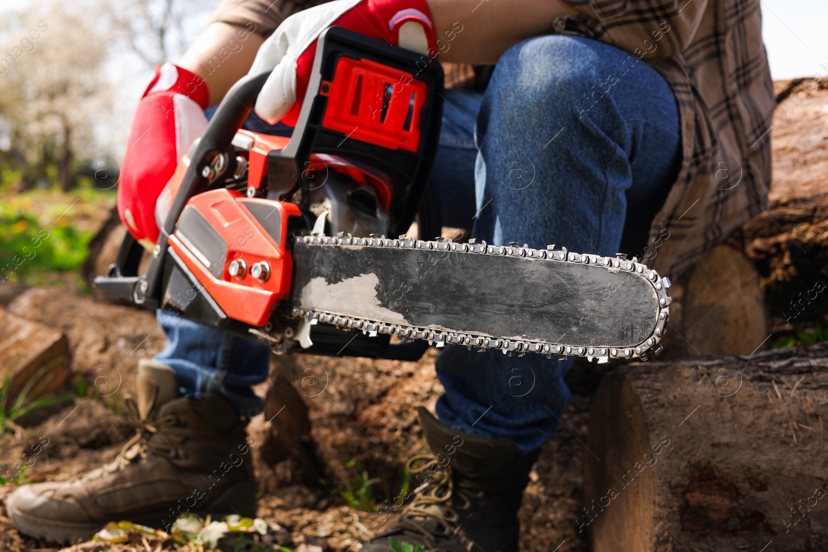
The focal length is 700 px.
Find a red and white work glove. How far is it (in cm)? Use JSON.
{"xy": [159, 146], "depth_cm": 83.8}
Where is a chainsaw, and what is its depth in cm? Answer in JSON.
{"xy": [355, 241], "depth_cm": 66.8}
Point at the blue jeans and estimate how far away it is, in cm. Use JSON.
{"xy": [533, 193], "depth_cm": 73.6}
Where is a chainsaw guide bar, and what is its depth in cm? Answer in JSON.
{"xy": [484, 295], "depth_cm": 60.1}
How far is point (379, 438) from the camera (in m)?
1.13
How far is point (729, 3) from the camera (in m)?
0.81
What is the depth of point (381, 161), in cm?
73.8
